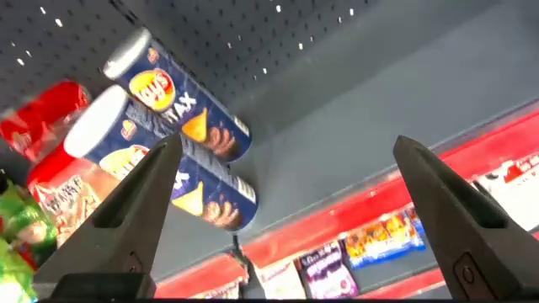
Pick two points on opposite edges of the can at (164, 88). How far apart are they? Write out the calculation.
True size ~ 21.4 cm
Opposite edges: (120, 46), (236, 159)
Size in pixels = sqrt((236 - 120)**2 + (159 - 46)**2) = 162 px
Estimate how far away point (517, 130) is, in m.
0.249
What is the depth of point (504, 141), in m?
0.254
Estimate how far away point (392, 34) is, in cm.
40.0
